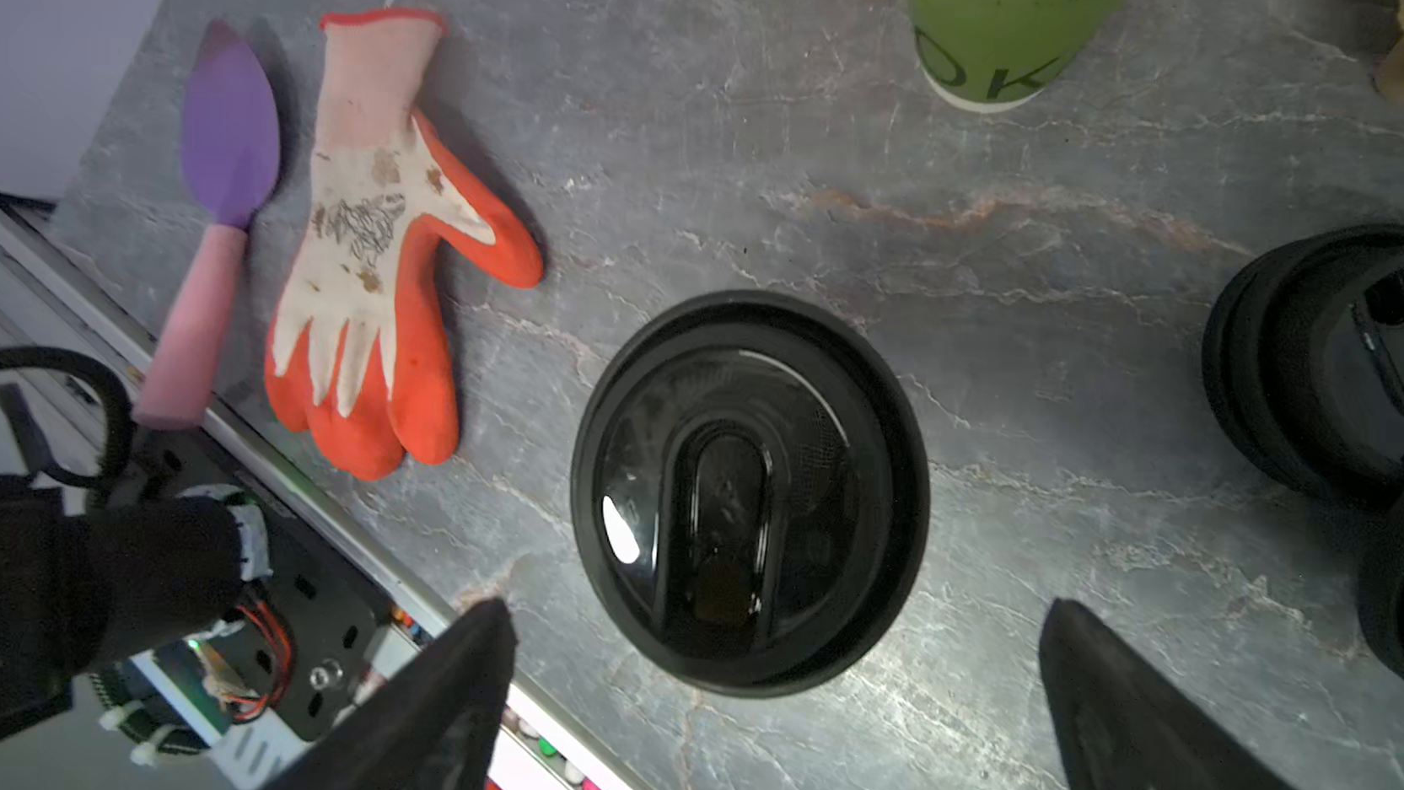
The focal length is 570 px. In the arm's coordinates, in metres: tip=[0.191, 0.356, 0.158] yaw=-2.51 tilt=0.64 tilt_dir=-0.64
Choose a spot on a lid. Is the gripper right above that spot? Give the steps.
Lid: at (751, 470)
Where the gripper would land: (798, 591)
Error right in the picture ~ -0.009 m
Error up in the picture ~ 0.023 m
Picture right, in the arm's axes = (cos(yaw), sin(yaw)) = (cos(-2.51), sin(-2.51)) = (-0.807, -0.590)
Picture up, in the arm's axes = (-sin(yaw), cos(yaw)) = (0.590, -0.807)
Move = error right * picture right + error up * picture up = -0.009 * (-0.807, -0.590) + 0.023 * (0.590, -0.807) = (0.021, -0.013) m
Target = tip + move = (0.191, 0.356) + (0.021, -0.013) = (0.212, 0.343) m
Distance to move = sqrt(0.021**2 + (-0.013)**2) = 0.025 m
Lined up (within 0.02 m)? 0.025 >= 0.02, so no
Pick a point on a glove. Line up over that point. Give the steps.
Glove: at (357, 354)
Where the gripper would land: (798, 591)
Error right in the picture ~ -0.232 m
Error up in the picture ~ 0.056 m
Picture right, in the arm's axes = (cos(yaw), sin(yaw)) = (cos(-2.51), sin(-2.51)) = (-0.807, -0.590)
Picture up, in the arm's axes = (-sin(yaw), cos(yaw)) = (0.590, -0.807)
Move = error right * picture right + error up * picture up = -0.232 * (-0.807, -0.590) + 0.056 * (0.590, -0.807) = (0.220, 0.092) m
Target = tip + move = (0.191, 0.356) + (0.220, 0.092) = (0.411, 0.448) m
Distance to move = sqrt(0.220**2 + 0.092**2) = 0.238 m
Lined up already (within 0.02 m)? 0.238 >= 0.02, so no
